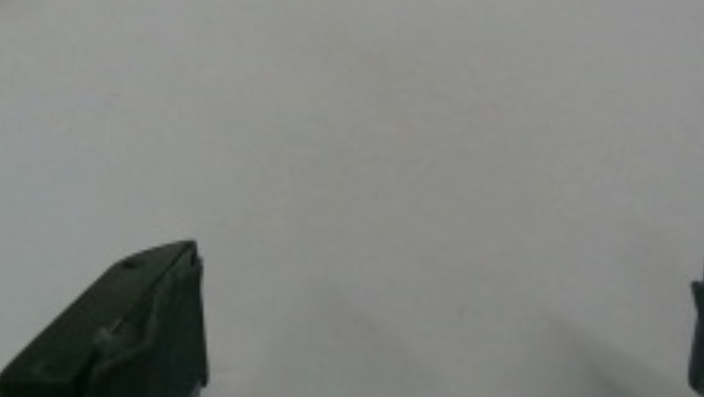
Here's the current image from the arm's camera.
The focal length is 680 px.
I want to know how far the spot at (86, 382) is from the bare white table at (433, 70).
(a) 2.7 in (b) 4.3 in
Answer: (b)
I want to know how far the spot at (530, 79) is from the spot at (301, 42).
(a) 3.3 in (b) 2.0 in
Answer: (b)
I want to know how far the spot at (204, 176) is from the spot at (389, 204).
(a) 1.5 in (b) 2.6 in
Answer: (a)
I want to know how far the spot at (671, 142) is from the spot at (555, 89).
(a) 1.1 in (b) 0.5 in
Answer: (a)
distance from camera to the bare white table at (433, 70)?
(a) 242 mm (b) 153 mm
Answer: (b)
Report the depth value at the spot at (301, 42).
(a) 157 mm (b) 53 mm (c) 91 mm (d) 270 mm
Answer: (a)
